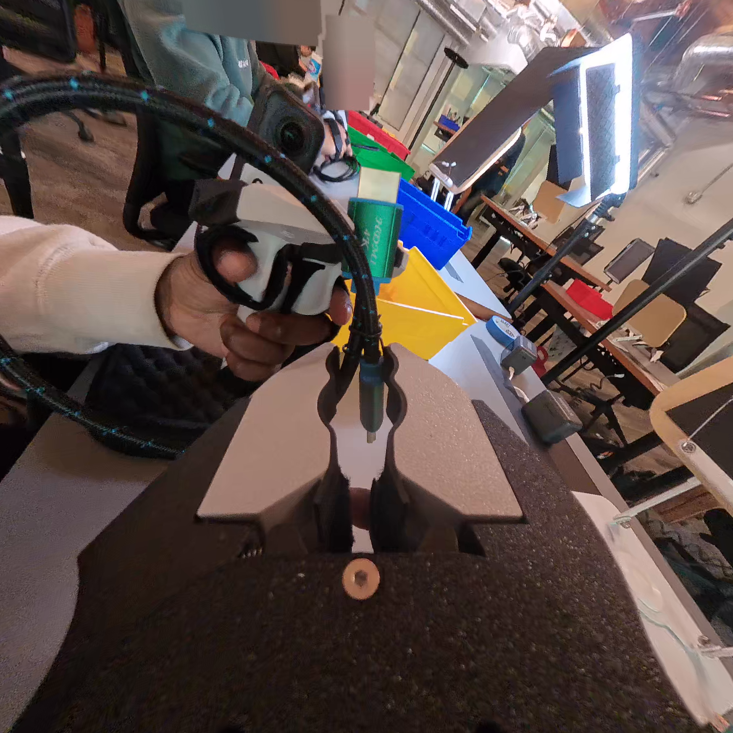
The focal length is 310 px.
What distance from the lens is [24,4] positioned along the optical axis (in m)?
1.402

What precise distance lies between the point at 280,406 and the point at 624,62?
90.5cm

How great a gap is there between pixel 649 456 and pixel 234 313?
3.849 metres

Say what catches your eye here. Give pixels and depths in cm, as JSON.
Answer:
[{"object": "grey box", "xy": [552, 416], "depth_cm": 51.7}, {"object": "blue tape roll", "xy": [502, 328], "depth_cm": 77.8}, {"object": "person", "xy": [190, 59], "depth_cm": 58.0}, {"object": "blue bin", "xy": [433, 234], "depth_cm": 76.2}, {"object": "yellow bin", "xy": [416, 316], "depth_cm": 40.0}]

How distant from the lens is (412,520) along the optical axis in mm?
73

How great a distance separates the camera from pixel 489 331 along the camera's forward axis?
77.5 cm

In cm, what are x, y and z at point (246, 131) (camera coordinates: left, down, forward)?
(3.1, -6.1, 8.0)

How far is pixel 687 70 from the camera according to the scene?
3119 mm

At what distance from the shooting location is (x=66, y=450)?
0.205m

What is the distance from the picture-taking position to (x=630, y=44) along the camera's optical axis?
0.558m

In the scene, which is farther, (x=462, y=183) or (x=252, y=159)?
(x=462, y=183)

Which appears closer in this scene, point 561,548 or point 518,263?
point 561,548

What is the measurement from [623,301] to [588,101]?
4.944 ft

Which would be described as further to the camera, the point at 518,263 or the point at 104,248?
the point at 518,263

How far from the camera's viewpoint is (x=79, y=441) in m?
0.212

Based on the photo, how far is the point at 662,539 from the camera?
1.792 meters

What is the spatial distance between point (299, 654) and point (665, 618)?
552mm

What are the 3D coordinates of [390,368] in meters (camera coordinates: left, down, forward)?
(-0.009, 0.001, 0.121)
